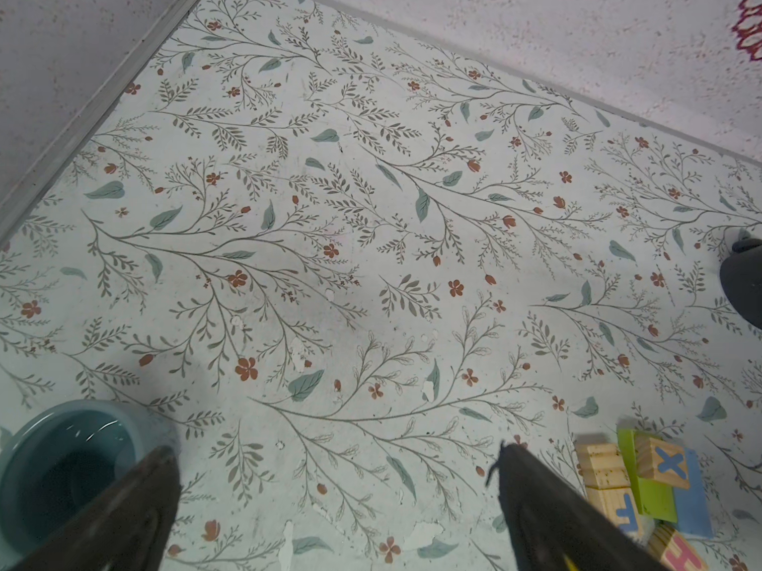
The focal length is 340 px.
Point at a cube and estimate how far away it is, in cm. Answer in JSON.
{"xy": [660, 458], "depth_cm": 27.4}
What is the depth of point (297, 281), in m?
0.32
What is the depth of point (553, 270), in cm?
36.0
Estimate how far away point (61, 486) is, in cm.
22.4
